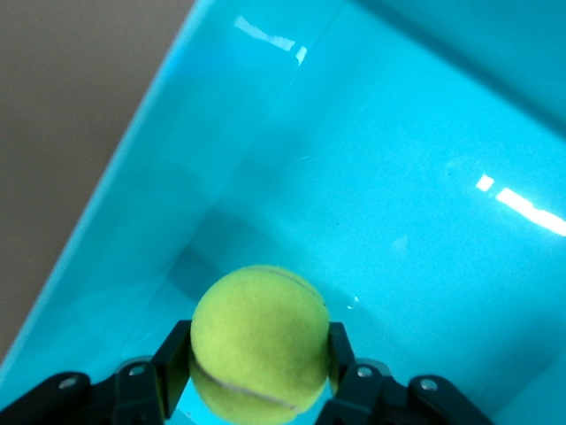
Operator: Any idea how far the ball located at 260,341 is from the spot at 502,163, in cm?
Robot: My estimate is 17.2 cm.
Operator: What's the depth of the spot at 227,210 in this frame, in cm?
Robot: It's roughly 23.6 cm from the lens.
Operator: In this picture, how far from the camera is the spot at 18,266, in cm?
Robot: Depth: 28.0 cm.
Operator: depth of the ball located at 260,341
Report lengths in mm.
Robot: Close to 127 mm.
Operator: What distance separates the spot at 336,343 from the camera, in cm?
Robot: Approximately 13.3 cm.
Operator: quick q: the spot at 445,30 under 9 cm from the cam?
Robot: Nope.
